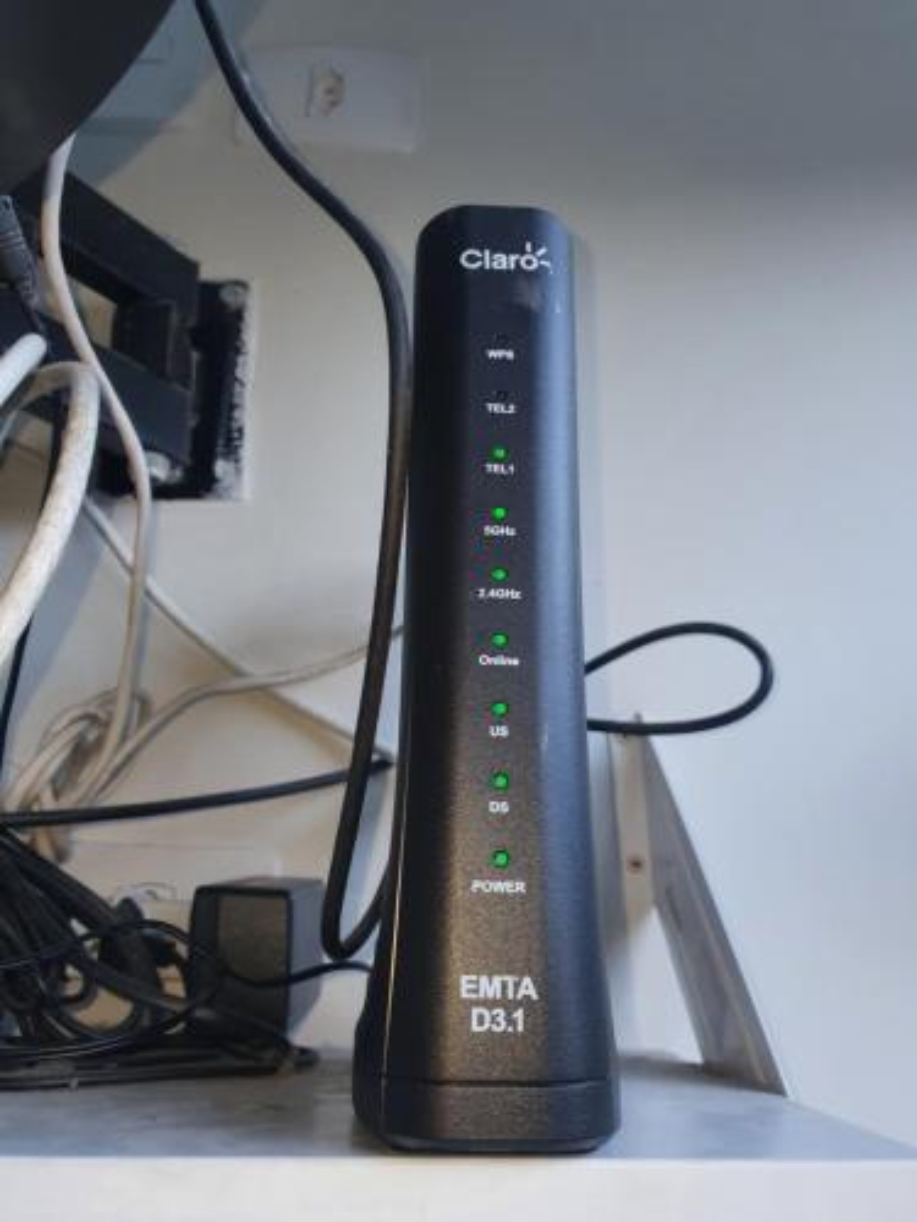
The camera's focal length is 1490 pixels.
### quick q: the black power adapter under 0.3 m from the cam?
No

### quick q: pixel (191, 512) under 1.4 m from the cam?
Yes

### quick q: pixel (610, 294) under 2 m from the cam?
Yes

